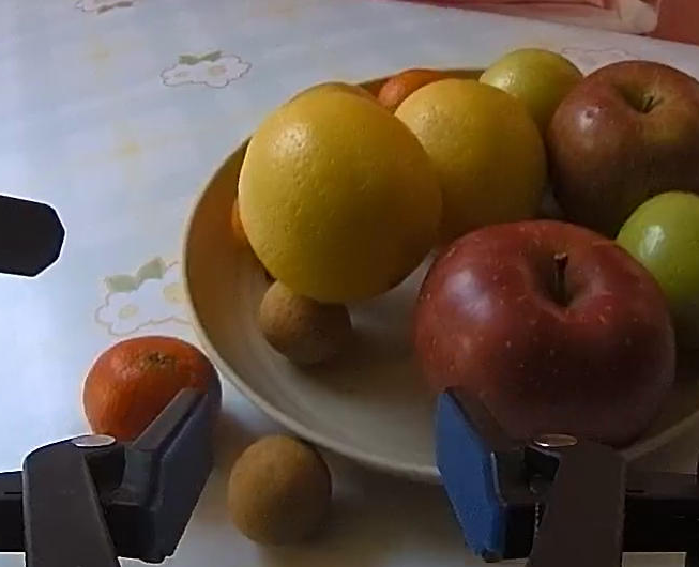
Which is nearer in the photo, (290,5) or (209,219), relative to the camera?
(209,219)

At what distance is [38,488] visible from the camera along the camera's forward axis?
82 millimetres

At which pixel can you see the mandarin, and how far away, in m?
(141, 380), 0.212 m

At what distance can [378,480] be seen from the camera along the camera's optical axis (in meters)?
0.220

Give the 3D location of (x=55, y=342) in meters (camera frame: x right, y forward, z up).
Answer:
(-0.102, 0.266, -0.022)

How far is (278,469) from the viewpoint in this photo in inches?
7.72

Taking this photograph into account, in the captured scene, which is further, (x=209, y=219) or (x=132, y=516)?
(x=209, y=219)

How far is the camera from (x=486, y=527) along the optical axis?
0.098 meters

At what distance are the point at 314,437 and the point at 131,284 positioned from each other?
117 mm

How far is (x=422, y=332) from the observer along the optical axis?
0.198m

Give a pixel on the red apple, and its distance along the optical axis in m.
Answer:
(544,325), 0.178 m

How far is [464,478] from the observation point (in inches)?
4.40

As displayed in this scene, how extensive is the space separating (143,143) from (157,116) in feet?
0.082

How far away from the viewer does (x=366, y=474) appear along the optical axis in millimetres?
222

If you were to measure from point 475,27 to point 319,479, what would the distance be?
301 millimetres

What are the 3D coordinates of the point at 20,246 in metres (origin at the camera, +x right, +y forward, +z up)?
(-0.079, 0.181, 0.008)

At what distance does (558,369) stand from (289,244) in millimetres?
78

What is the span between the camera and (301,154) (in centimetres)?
20.9

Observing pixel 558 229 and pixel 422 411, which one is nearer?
pixel 558 229
